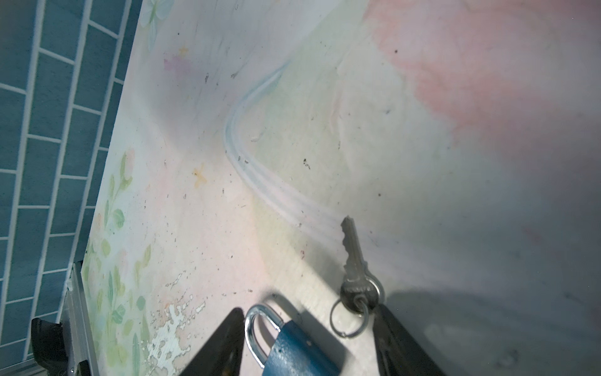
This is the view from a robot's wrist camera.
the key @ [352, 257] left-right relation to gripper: Right.
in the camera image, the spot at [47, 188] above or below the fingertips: Above.
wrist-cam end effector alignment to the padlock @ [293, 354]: 1 centimetre to the left; 3 centimetres down.
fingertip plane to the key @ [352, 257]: 2 centimetres.
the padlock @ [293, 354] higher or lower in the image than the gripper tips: Lower.
